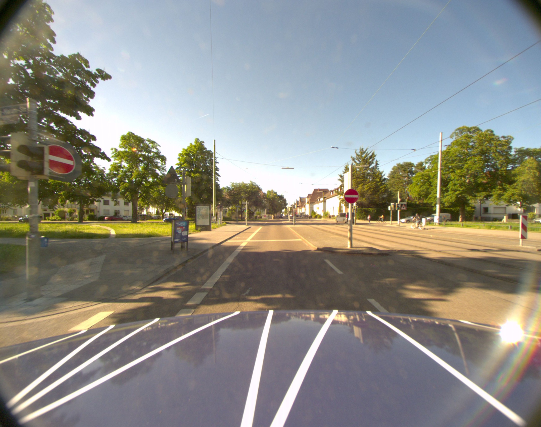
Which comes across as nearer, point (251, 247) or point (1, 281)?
point (1, 281)

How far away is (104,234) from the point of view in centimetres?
1475

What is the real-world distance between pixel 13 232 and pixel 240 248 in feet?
61.1

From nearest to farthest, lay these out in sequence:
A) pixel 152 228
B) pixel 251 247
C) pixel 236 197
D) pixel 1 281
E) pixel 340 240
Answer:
pixel 1 281 → pixel 251 247 → pixel 340 240 → pixel 152 228 → pixel 236 197

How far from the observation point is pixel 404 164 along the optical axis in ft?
207

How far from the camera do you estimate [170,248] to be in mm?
8904

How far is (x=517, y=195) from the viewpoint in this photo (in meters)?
20.4

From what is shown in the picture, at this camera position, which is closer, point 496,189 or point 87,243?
point 87,243

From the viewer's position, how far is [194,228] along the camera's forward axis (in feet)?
57.7

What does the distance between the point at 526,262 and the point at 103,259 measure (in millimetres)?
14447

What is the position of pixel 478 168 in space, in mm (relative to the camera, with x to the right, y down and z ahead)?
(24374, -5578, 22406)

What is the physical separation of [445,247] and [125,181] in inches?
1632

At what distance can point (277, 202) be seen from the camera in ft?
253

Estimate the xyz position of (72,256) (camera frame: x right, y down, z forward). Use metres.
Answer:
(-7.55, 1.55, 7.20)

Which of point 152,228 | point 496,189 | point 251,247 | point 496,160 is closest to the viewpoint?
point 251,247

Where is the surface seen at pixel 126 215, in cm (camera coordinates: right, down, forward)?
(-4190, 7, 5500)

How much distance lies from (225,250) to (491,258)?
1020 centimetres

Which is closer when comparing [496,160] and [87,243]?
[87,243]

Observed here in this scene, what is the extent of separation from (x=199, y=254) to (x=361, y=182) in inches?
1691

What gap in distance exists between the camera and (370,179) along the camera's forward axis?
137ft

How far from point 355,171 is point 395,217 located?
44.1ft

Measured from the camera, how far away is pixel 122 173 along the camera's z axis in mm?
30067

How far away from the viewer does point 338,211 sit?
2254 inches
